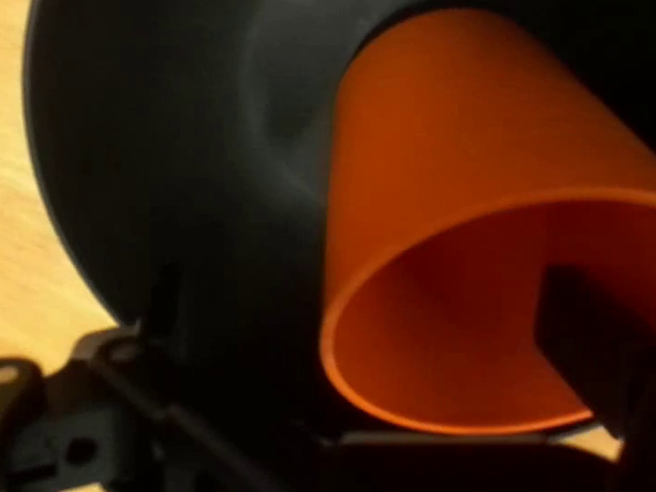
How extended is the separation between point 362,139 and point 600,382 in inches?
2.78

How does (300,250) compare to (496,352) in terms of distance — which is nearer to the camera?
(496,352)

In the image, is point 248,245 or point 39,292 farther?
point 39,292

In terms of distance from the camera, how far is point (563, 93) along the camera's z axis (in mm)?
146

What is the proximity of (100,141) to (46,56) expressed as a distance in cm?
3.2

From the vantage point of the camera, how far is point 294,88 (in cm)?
20.2

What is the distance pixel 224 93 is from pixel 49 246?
103 mm

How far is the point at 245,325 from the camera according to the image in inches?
8.11

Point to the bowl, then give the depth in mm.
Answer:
(147, 84), 178 mm

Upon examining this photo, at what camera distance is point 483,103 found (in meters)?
0.142

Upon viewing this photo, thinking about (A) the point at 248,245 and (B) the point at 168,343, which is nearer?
(B) the point at 168,343

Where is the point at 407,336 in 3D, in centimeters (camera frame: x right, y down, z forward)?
(1.9, 2.2, 17.0)

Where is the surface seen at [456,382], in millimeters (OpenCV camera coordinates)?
(30, 32, 167)

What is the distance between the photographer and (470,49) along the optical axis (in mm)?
165

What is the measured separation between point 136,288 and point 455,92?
9.9 centimetres

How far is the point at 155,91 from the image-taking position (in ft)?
0.593

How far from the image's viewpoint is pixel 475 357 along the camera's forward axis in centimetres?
17.2

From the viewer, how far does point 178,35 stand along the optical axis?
0.590 feet

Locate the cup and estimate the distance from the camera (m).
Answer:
(459, 112), 0.141 m
